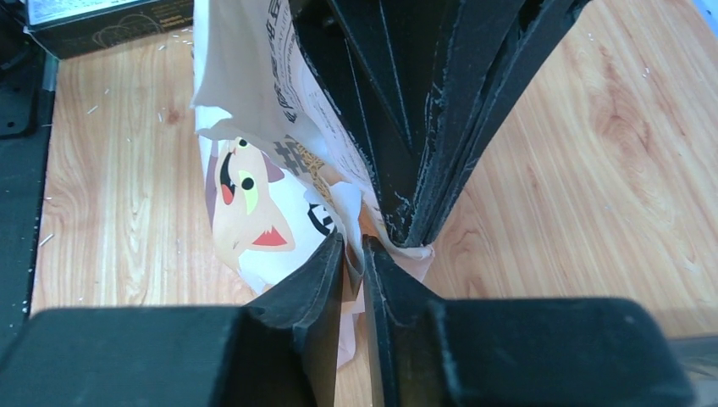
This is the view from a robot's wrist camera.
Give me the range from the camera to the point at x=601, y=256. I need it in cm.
About 31.3 centimetres.

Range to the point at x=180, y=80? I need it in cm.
About 36.9 centimetres.

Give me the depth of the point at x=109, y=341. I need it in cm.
About 3.3 centimetres.

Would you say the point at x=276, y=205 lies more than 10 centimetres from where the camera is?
Yes.

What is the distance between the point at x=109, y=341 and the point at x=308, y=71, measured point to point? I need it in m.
About 0.099 metres.

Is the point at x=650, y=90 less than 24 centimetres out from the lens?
No.

